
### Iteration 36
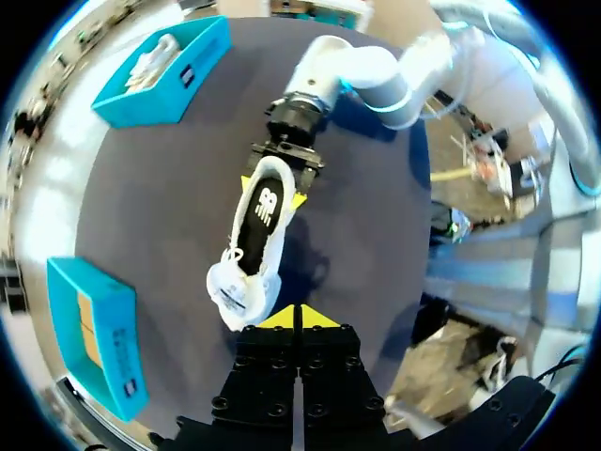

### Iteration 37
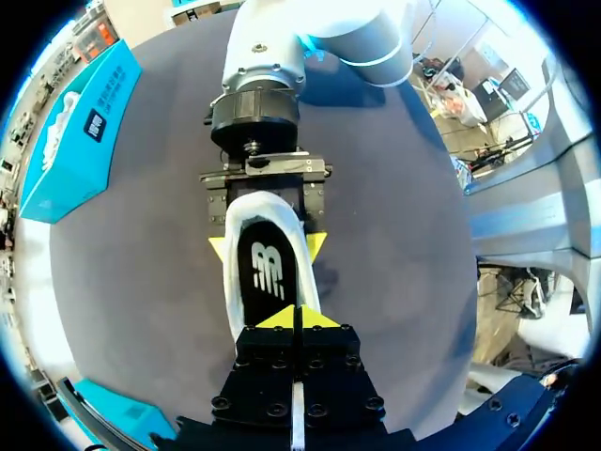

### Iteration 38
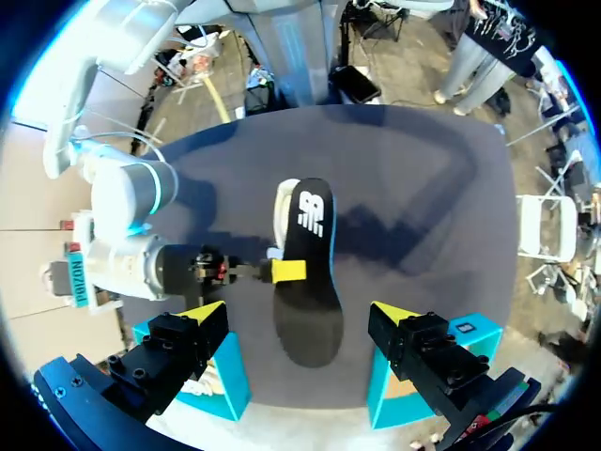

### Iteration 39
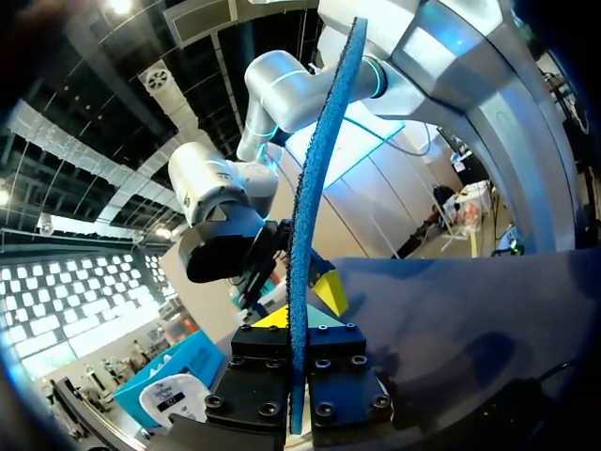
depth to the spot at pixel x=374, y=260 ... 58.6 centimeters
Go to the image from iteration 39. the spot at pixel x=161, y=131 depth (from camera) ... 325.6 centimeters
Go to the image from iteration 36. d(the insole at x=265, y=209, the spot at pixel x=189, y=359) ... 36.7 centimeters
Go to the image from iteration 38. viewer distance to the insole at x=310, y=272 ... 23.2 centimeters
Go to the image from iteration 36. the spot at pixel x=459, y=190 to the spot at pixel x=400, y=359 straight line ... 164.8 centimeters
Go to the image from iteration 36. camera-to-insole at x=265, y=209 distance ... 32.8 centimeters
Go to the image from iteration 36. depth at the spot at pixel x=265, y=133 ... 38.6 centimeters
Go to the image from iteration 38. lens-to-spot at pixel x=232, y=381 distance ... 42.7 centimeters
